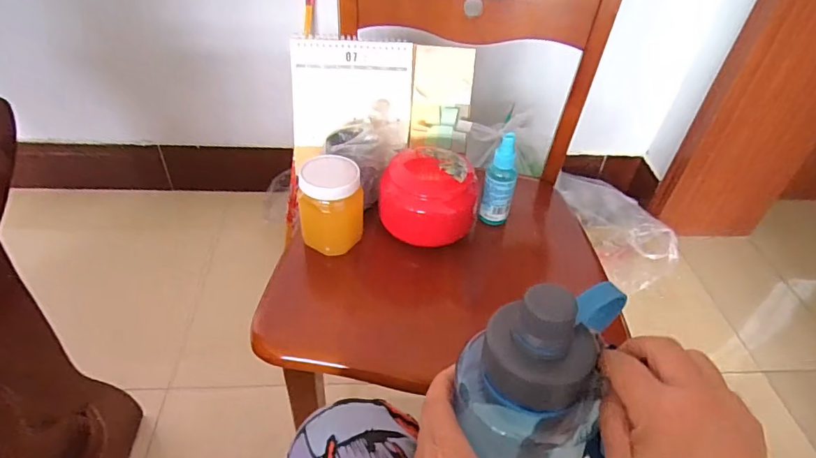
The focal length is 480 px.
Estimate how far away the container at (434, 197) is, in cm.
63.4
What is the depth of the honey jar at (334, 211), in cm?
58.4
